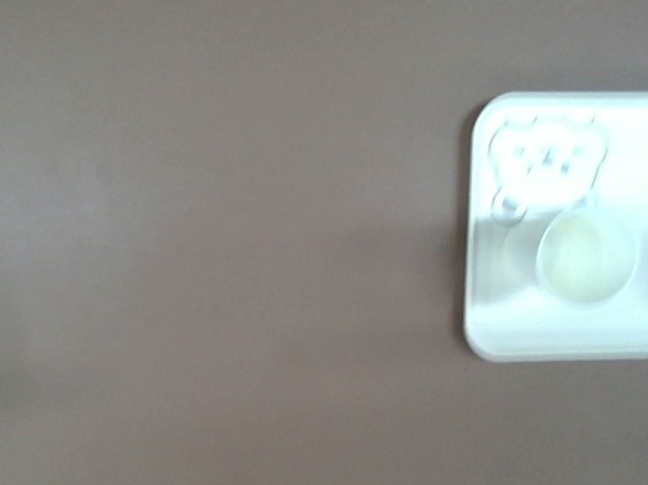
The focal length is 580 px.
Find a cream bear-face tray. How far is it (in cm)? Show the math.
Location: (604, 195)
Endpoints: (602, 95), (602, 358)
Apparent size = 358 − 95 = 263 px
True size ≈ 22.6 cm
Depth = focal length × true size / apparent size = 580 × 22.6 / 263 = 49.8 cm
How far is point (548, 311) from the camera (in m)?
0.500
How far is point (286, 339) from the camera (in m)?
0.500
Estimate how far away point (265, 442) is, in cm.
51.4
